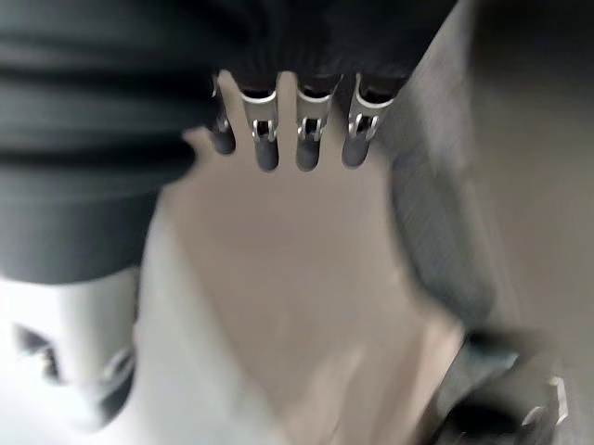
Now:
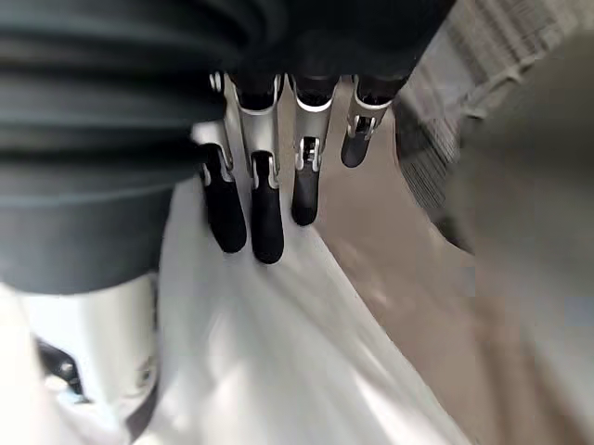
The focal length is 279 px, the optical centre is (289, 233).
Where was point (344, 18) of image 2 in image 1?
on the gripper
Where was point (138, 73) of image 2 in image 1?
on the gripper
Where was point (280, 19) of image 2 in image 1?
on the gripper
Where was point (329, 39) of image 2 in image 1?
on the gripper
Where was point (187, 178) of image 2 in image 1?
on the gripper
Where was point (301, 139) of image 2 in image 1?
moved
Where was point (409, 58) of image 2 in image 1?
on the gripper
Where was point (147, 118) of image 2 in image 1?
on the gripper
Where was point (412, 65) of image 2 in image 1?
on the gripper
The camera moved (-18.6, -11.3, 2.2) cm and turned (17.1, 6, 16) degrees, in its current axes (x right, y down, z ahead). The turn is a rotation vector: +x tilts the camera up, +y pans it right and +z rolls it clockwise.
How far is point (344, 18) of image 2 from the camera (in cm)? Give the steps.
Same point in image 1: it moves with the camera, so can't triangulate
Estimated depth ≈ 5.5 cm
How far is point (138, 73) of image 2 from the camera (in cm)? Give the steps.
Same point in image 1: it moves with the camera, so can't triangulate
Estimated depth ≈ 4.4 cm
